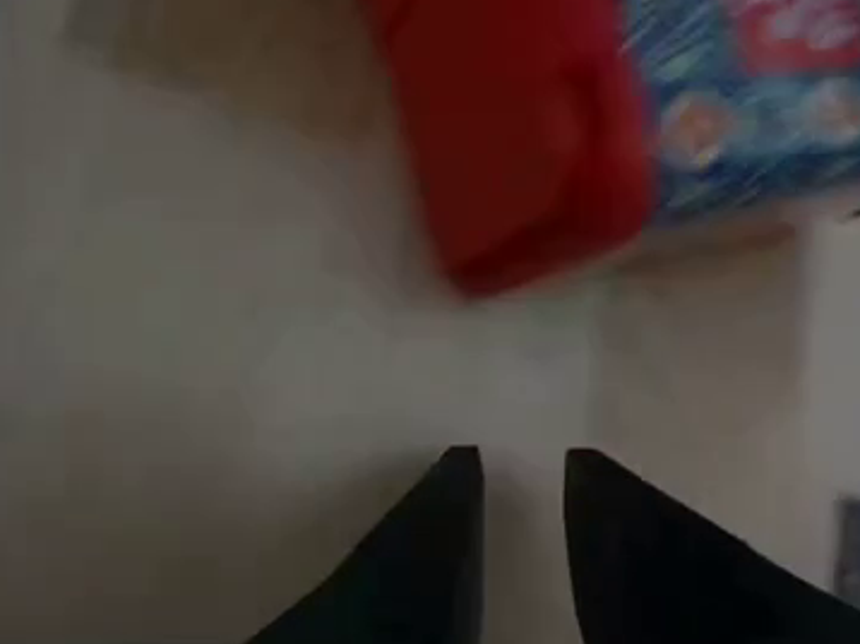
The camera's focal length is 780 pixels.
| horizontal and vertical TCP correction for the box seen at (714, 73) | 1 inch to the right, then 2 inches up |
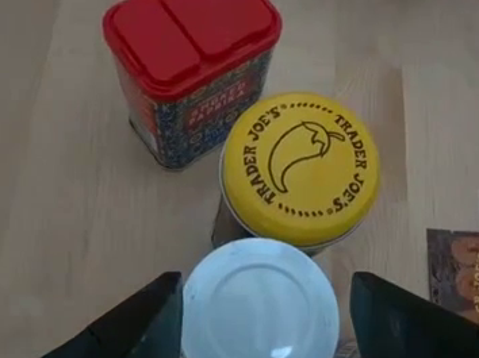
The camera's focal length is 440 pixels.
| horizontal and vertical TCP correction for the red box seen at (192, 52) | 1 inch to the left, then 2 inches up |
